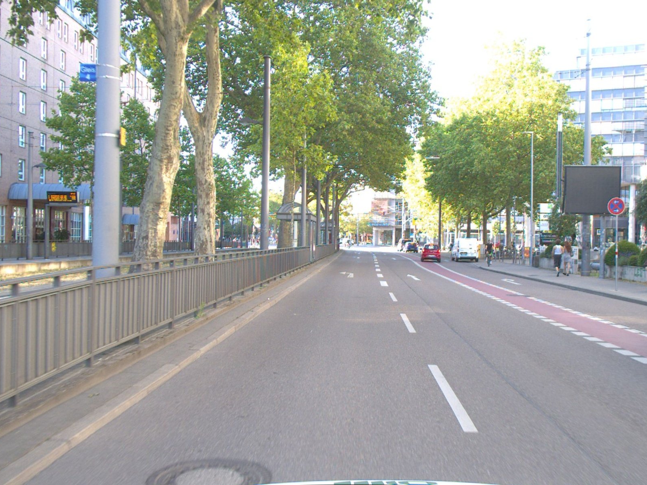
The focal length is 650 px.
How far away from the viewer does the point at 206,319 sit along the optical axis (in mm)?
11015

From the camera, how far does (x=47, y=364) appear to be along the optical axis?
18.5ft

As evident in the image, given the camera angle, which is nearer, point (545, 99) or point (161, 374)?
point (161, 374)

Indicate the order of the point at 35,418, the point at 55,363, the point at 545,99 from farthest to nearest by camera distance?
the point at 545,99, the point at 55,363, the point at 35,418

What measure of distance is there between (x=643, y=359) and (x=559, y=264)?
2409 centimetres

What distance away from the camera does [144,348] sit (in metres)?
8.05

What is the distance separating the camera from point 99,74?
790 centimetres

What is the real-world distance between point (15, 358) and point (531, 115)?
6230 cm

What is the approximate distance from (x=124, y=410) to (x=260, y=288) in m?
12.2

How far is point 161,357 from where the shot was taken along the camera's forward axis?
8214mm

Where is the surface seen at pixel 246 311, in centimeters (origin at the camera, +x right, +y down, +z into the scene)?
(-156, 135, 1339)

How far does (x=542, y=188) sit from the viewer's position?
58488 mm

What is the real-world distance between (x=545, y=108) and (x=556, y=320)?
1844 inches

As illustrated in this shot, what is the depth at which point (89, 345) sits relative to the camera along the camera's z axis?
6.49m

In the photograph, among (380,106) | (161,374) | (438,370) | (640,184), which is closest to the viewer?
(161,374)

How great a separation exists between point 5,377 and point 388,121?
39.8 meters

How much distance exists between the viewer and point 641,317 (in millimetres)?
15290

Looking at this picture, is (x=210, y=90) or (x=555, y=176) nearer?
(x=210, y=90)

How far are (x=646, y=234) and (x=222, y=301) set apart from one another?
19.0m

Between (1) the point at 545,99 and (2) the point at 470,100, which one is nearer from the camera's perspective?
(1) the point at 545,99

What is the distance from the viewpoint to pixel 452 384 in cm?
734

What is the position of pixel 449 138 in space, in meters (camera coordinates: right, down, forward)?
(13.18, -10.41, 67.71)

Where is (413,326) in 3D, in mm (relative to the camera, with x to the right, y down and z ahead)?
(1731, 1533, 12444)
